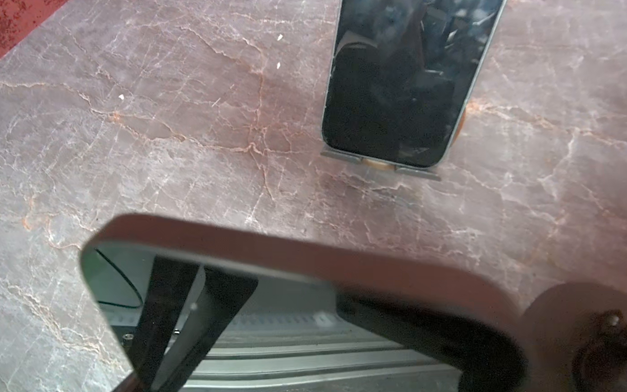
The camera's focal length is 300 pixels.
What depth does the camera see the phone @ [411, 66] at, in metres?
Approx. 0.161 m.
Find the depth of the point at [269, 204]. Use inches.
Approx. 8.0 in.
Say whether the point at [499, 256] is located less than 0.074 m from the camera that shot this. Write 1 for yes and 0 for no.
0
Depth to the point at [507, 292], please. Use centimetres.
Approx. 17.6 cm.
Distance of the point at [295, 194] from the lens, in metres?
Approx. 0.205 m.
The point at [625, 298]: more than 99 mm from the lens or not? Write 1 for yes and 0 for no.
1
